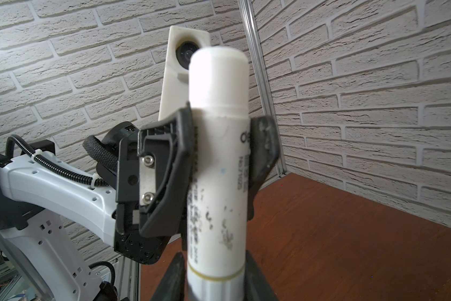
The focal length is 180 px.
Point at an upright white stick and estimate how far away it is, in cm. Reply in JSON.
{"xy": [219, 167], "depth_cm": 6.2}
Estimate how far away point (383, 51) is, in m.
0.412
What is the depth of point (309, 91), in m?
0.619
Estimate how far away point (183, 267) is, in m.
0.084
